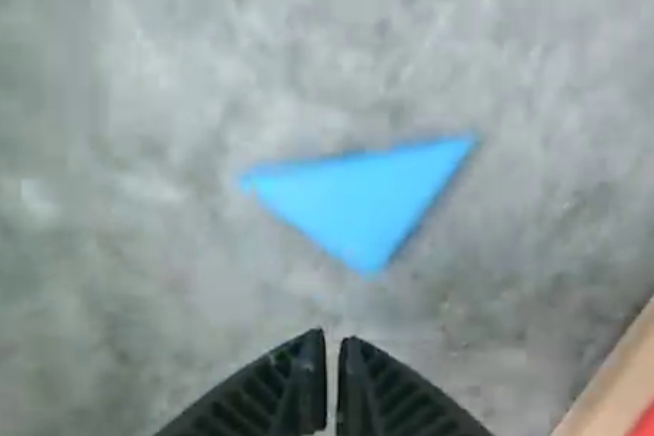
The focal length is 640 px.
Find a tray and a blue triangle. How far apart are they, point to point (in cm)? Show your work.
Tray: at (611, 379), depth ≈ 14.4 cm
Blue triangle: at (359, 197), depth ≈ 13.9 cm
Gap in the image plane ≈ 6.9 cm
Depth gap = 14.4 - 13.9 = 0.5 cm
Straight-line distance = √(gap in the image plane² + depth gap²) = √(6.9² + 0.5²) = 6.9 cm
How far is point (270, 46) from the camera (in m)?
0.133
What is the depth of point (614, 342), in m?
0.149
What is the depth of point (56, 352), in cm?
15.1
